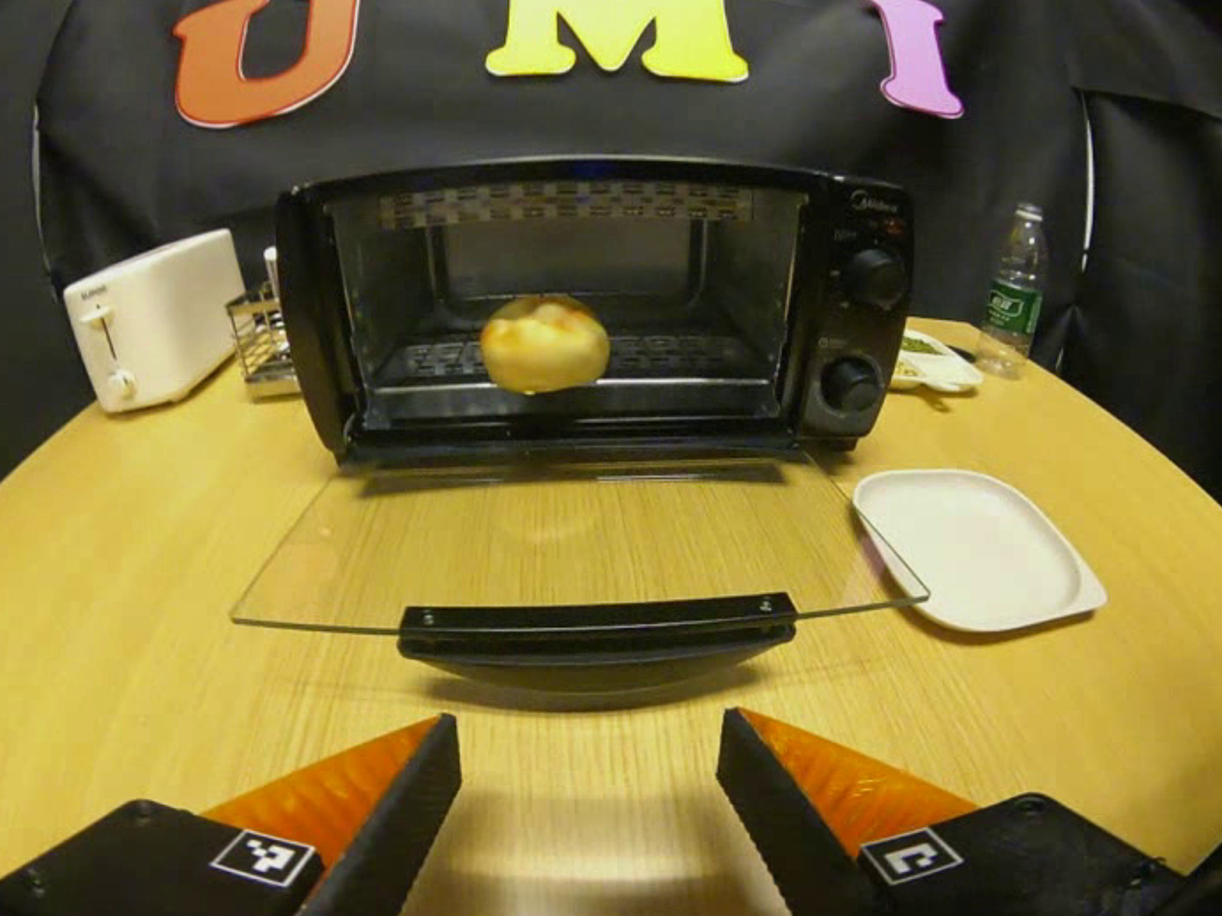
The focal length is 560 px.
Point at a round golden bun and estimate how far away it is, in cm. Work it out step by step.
Position in the image: (542, 345)
Opposite edges: (480, 344), (609, 344)
Size in pixels = 609 − 480 = 129 px
True size ≈ 6.6 cm
Depth = focal length × true size / size in pixels = 560 × 6.6 / 129 = 28.7 cm
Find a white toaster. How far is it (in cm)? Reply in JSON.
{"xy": [158, 315], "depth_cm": 34.9}
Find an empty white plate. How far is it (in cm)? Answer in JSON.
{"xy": [973, 550], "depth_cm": 25.3}
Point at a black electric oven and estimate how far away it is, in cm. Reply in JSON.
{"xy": [869, 218], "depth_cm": 22.4}
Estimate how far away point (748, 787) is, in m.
0.113
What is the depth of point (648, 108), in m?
0.520
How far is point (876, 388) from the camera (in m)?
0.274
